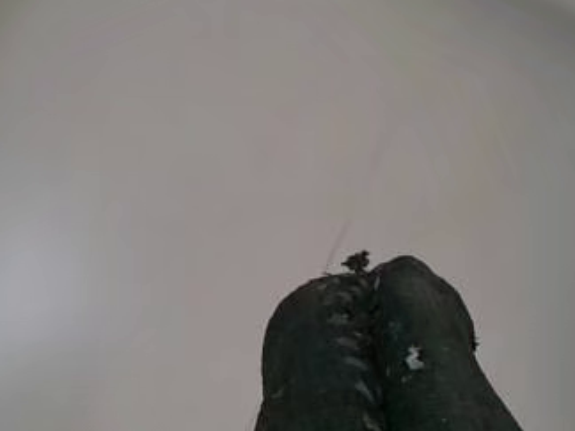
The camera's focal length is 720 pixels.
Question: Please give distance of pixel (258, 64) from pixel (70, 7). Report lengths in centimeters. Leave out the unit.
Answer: 23.7

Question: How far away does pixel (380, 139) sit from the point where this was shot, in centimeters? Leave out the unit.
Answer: 85.3

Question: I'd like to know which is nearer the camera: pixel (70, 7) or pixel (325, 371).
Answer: pixel (325, 371)

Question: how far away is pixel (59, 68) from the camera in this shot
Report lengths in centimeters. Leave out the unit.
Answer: 86.5

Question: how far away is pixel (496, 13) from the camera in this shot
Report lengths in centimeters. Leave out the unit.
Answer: 90.8

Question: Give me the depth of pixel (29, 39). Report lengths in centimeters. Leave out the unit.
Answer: 87.6

